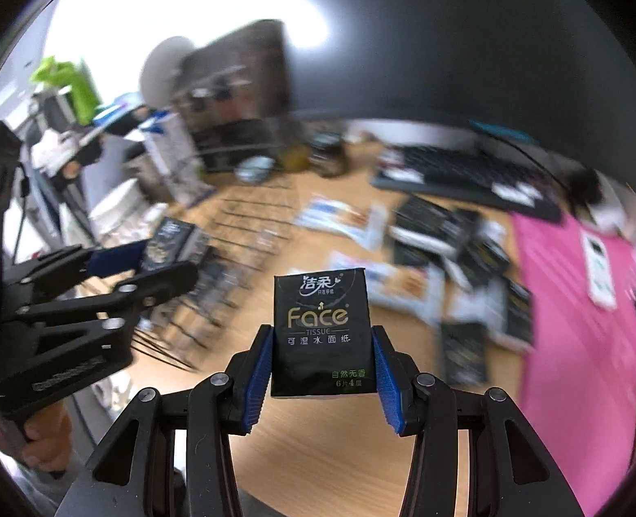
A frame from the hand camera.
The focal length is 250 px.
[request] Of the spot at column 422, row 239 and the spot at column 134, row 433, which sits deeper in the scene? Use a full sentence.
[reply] Comparing how far the spot at column 422, row 239 and the spot at column 134, row 433 are from the camera, the farther is the spot at column 422, row 239.
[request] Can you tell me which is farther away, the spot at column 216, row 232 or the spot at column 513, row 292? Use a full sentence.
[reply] Of the spot at column 216, row 232 and the spot at column 513, row 292, the one farther from the camera is the spot at column 216, row 232.
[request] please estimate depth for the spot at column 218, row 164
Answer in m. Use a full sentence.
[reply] The camera is separated from the spot at column 218, row 164 by 0.540 metres.
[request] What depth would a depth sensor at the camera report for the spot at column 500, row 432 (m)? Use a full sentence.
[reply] The camera is separated from the spot at column 500, row 432 by 0.044 metres.
